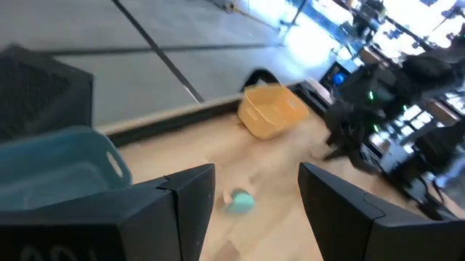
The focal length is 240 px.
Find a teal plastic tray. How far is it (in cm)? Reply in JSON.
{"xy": [62, 163], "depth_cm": 28.3}
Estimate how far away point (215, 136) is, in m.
0.45
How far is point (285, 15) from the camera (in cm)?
444.9
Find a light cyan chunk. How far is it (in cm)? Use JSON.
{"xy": [240, 201], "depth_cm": 33.9}
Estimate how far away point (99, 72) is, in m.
1.57
